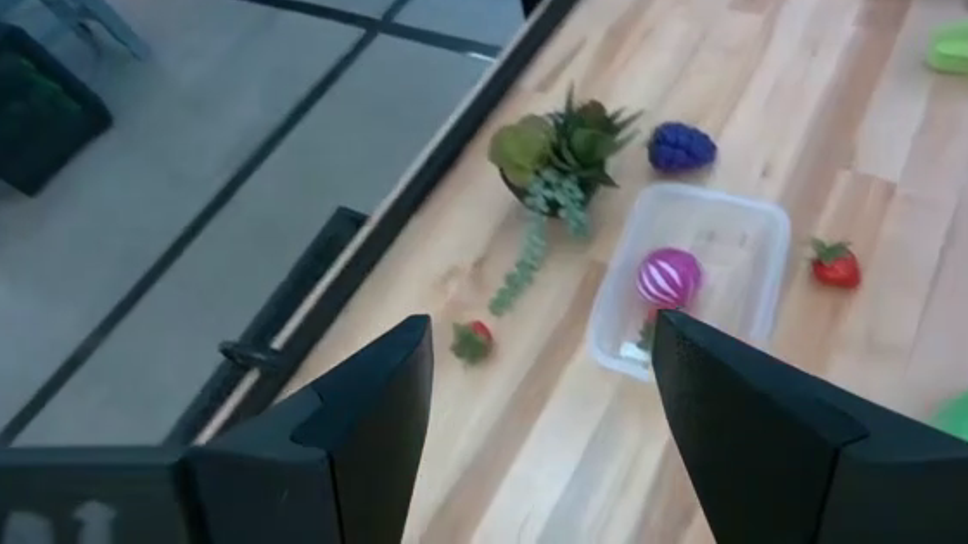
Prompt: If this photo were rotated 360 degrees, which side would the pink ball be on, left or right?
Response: Right

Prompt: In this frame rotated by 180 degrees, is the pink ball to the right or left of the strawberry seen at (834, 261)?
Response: Right

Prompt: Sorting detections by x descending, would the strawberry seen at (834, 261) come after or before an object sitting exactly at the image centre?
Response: Before

